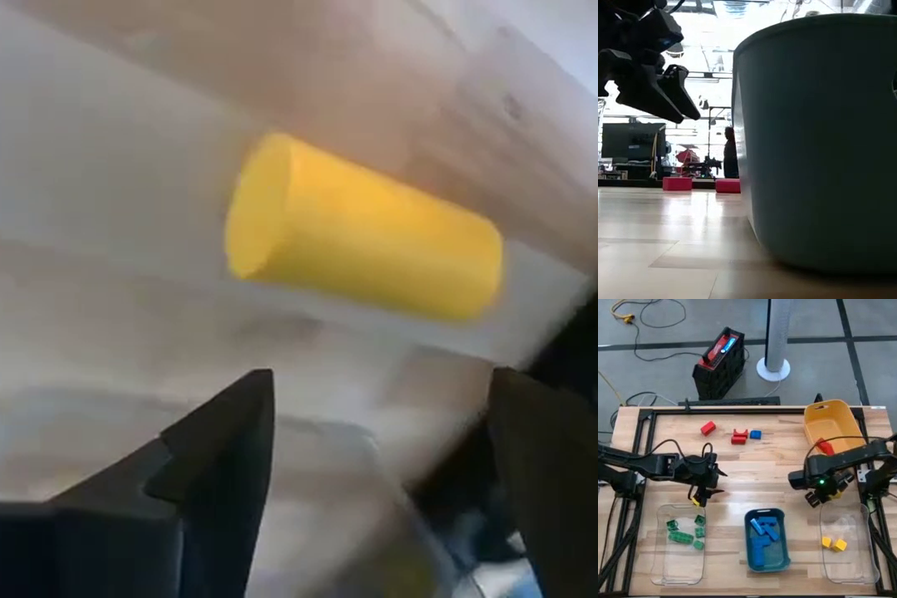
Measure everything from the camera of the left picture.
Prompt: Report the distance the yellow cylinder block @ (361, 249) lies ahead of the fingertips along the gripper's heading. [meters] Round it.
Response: 0.01 m

